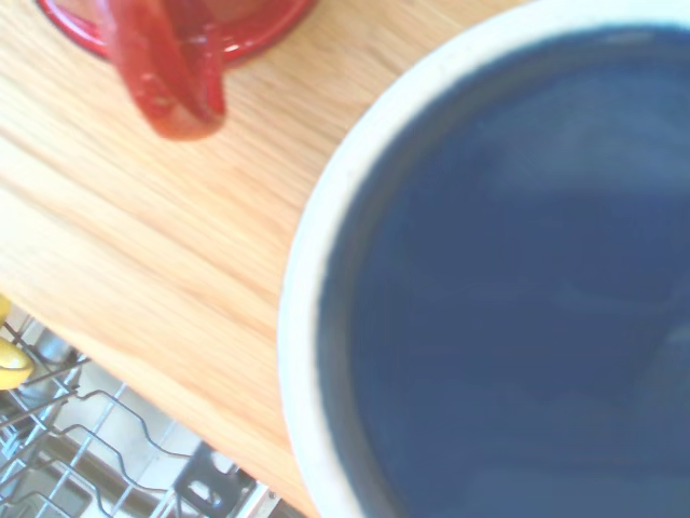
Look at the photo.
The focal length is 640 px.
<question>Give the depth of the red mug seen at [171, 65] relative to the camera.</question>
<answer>Maybe 122mm.</answer>
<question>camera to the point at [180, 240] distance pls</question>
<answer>I'd say 172mm.</answer>
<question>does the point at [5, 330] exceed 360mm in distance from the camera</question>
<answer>Yes.</answer>
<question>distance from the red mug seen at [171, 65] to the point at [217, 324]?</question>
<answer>Estimated: 75mm.</answer>
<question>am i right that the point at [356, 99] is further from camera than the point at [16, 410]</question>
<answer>No.</answer>
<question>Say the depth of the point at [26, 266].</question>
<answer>The depth is 176mm.</answer>
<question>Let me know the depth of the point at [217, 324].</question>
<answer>Somewhere near 175mm.</answer>
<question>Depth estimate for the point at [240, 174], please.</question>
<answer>About 169mm from the camera.</answer>
